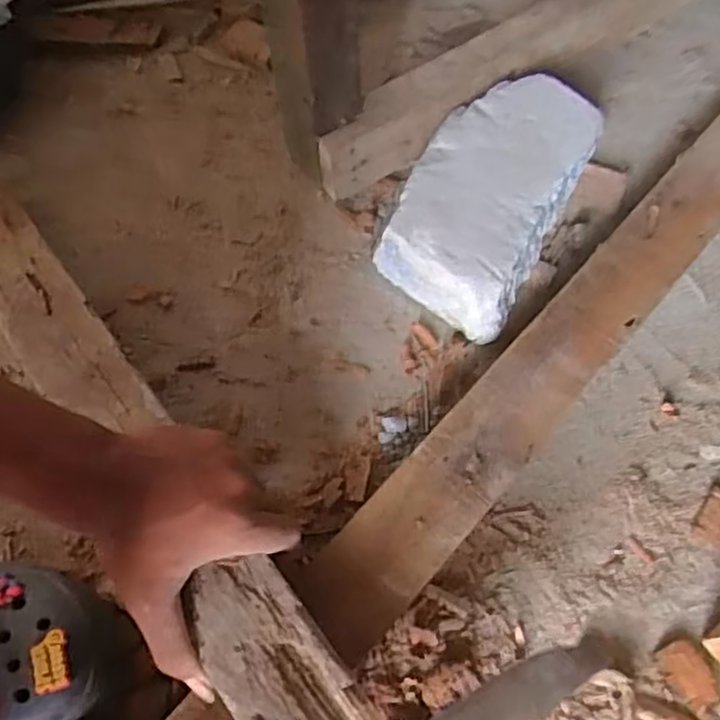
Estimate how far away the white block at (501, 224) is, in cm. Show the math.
Edges: (550, 74), (427, 310)
Real span ≈ 21.2 cm
Span in pixels = √((550 − 427)² + (310 − 74)²) = 266 px
Focal length ≈ 700 px
Depth = focal length × real span ÷ span in pixels = 700 × 21.2 ÷ 266 = 55.8 cm
